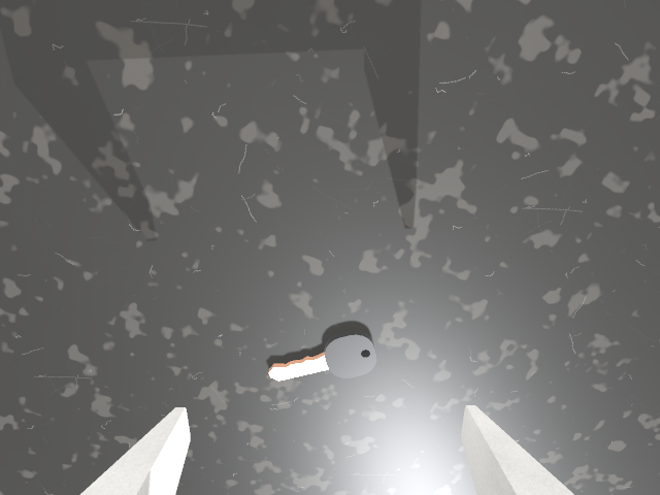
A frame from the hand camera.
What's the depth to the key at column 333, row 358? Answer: 0.193 m
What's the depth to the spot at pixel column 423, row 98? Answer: 0.157 m
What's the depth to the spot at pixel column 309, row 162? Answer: 0.164 m
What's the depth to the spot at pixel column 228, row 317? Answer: 0.188 m
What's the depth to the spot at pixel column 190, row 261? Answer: 0.177 m
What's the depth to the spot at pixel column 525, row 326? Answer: 0.195 m
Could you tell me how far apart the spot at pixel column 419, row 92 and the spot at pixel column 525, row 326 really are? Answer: 0.111 m
